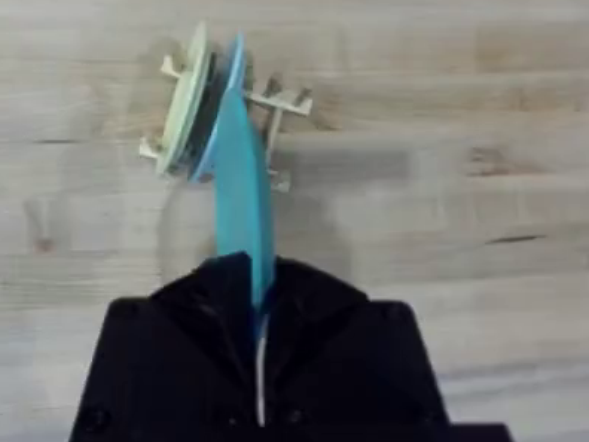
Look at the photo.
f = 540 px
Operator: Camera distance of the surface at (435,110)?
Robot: 49.0 centimetres
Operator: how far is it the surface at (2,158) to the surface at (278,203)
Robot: 23.0 centimetres
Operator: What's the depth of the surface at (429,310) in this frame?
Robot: 48.9 centimetres
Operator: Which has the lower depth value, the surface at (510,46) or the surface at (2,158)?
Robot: the surface at (2,158)
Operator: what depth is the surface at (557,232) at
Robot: 51.0 centimetres
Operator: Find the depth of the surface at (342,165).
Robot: 47.5 centimetres
